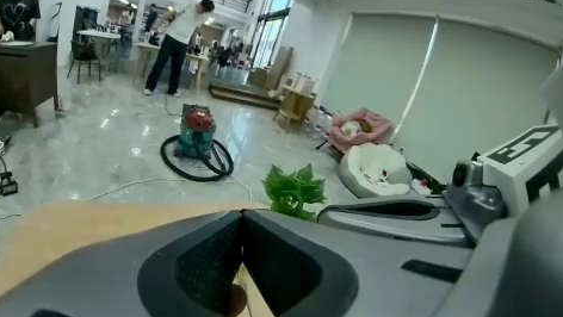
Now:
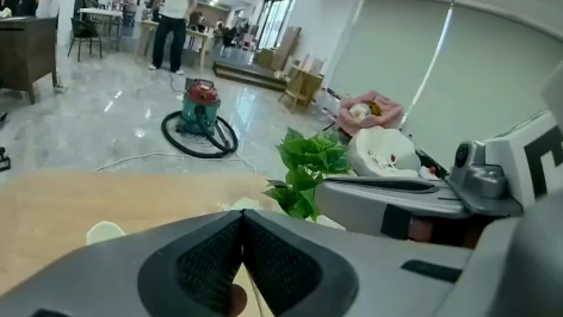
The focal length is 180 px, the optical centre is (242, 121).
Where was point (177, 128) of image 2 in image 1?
[175, 152]
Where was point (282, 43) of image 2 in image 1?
[275, 62]
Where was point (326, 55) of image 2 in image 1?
[317, 74]
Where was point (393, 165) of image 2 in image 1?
[384, 179]
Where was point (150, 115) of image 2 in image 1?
[150, 139]
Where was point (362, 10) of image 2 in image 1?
[350, 29]
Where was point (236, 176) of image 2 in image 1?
[232, 200]
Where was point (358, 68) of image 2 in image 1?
[349, 86]
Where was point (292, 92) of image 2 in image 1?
[286, 112]
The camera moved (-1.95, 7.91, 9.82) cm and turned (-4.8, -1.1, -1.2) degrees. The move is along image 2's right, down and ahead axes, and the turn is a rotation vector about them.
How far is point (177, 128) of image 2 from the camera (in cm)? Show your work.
Same point in image 1: (175, 152)
Lens distortion: small
Without the rotation = (175, 152) rotated by (4.8, 1.1, 1.2) degrees = (179, 135)
Disparity in y = 135 - 128 = 7 px, too small to triangulate
Depth by eye: about 151.8 cm
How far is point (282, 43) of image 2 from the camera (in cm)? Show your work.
Same point in image 1: (275, 62)
Lens distortion: small
Without the rotation = (275, 62) rotated by (4.8, 1.1, 1.2) degrees = (281, 45)
Disparity in y = 45 - 43 = 2 px, too small to triangulate
Depth by eye: about 447.9 cm
